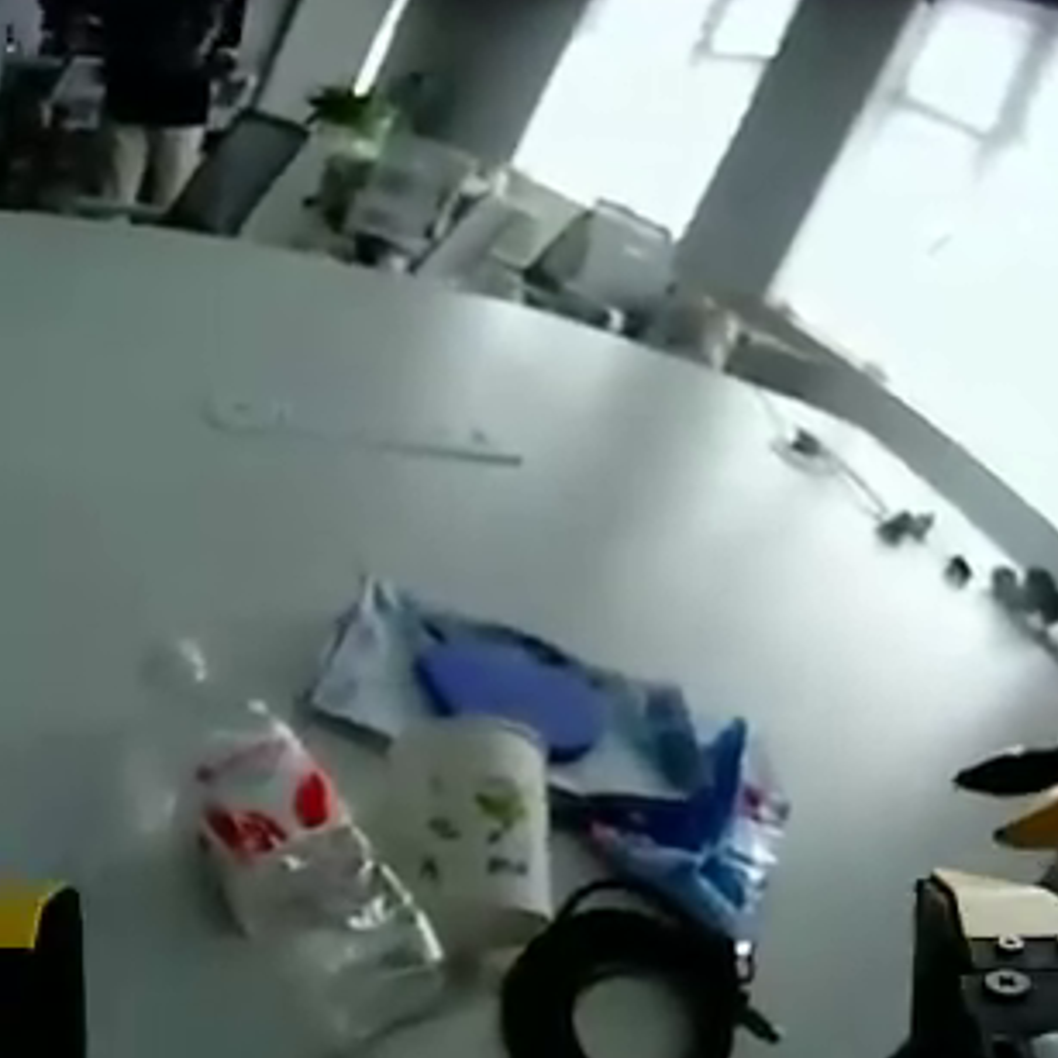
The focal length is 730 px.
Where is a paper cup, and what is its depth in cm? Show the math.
Position in the image: (463, 811)
Endpoints: (387, 832), (546, 832)
Size in the image = 546 − 387 = 159 px
Physical size ≈ 6.2 cm
Depth = focal length × physical size / size in the image = 730 × 6.2 / 159 = 28.5 cm
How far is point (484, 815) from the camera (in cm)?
26.8
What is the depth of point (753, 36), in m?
2.594
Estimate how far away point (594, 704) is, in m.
0.418
